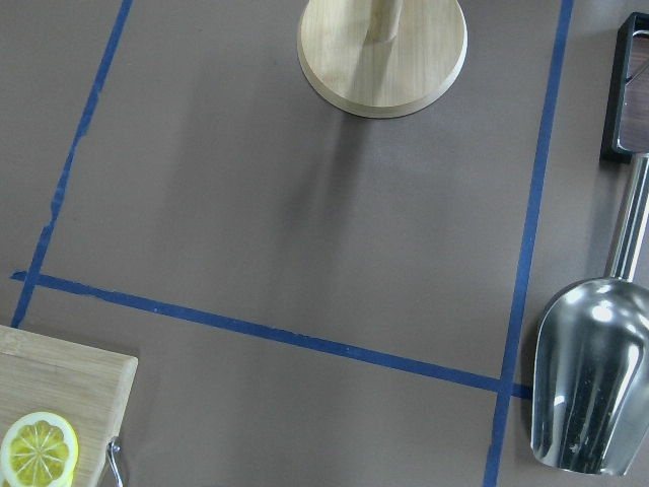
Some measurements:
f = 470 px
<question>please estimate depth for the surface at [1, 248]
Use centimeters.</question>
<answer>about 40.4 centimeters</answer>
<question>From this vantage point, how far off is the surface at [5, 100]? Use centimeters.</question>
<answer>about 43.0 centimeters</answer>
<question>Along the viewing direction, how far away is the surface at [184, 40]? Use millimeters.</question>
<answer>about 434 millimeters</answer>
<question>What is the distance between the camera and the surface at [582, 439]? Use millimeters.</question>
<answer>about 339 millimeters</answer>
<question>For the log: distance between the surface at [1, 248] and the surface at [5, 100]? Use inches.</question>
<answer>about 5.5 inches</answer>
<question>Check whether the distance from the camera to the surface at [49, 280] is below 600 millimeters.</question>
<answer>yes</answer>
